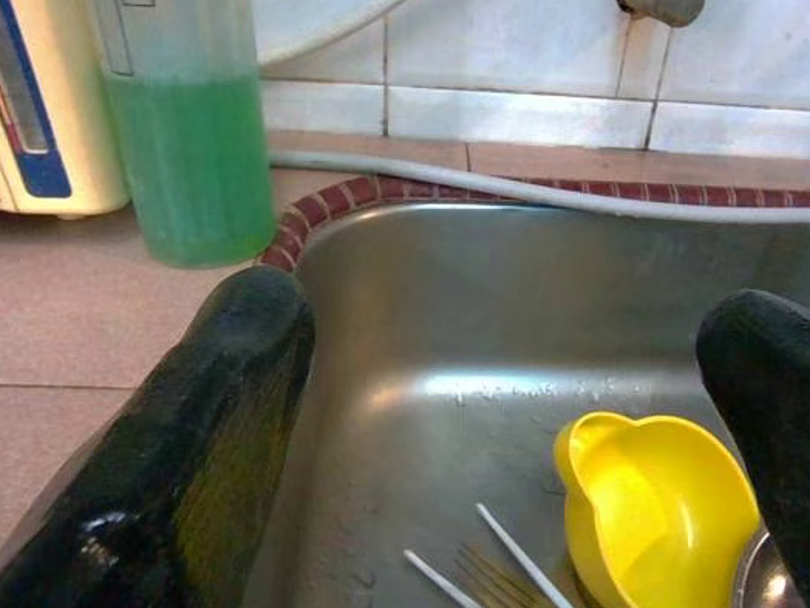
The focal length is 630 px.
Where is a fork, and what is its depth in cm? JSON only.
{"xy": [521, 607], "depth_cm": 30.2}
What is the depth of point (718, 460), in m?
0.33
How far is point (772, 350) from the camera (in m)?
0.08
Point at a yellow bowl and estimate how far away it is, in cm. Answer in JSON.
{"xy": [662, 515], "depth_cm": 34.0}
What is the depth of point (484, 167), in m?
0.40
